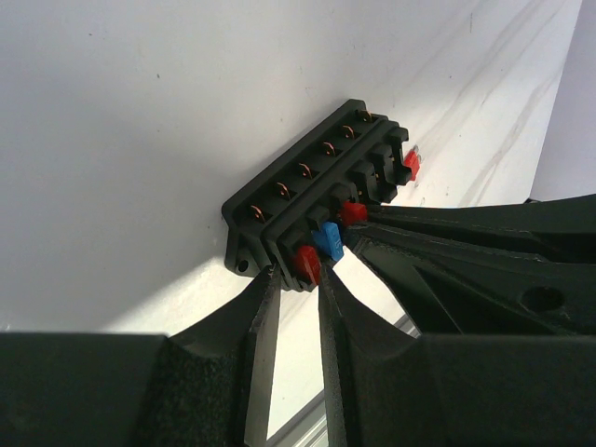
Query: Work out how far the gripper fingertips are from the seated blue fuse at <328, 239>. [millimetres] A rough figure will do.
Result: approx. 22 mm
Query: Am I to the right of the red fuse at <307, 263>, meaning I should slide left?
Result: no
Query: Depth of the red fuse at <307, 263> from the viewer? [millimetres] A rough figure will do.
Result: approx. 143 mm
